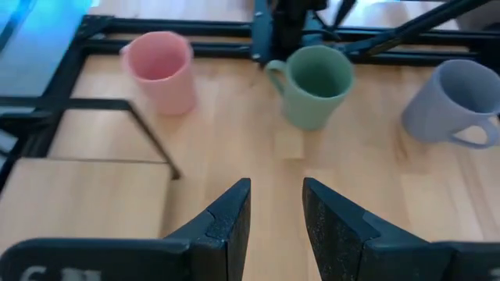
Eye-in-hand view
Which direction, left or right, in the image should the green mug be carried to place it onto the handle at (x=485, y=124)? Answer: right
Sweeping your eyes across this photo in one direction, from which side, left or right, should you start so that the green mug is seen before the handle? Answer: left
